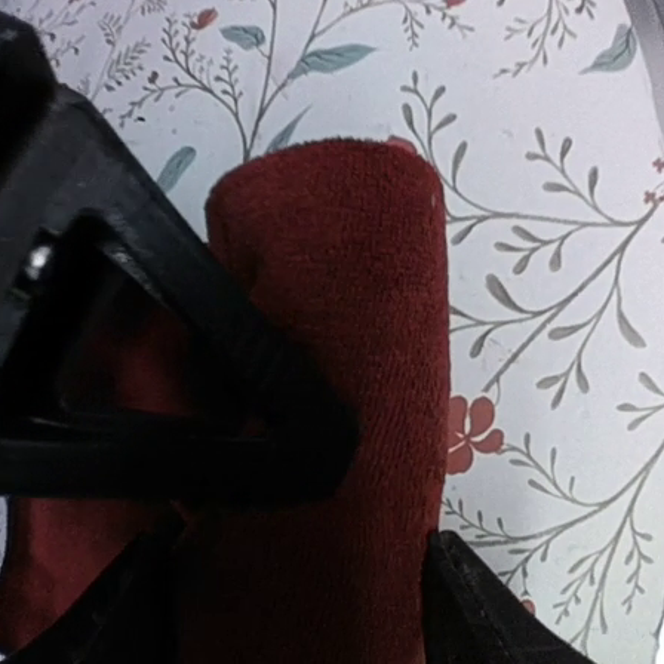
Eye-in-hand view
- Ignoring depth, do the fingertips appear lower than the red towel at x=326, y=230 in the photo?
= yes
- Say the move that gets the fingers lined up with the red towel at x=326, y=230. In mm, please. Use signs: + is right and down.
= +5, -61
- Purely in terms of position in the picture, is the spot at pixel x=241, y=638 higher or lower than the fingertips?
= lower
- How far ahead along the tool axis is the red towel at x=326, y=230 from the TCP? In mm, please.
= 20
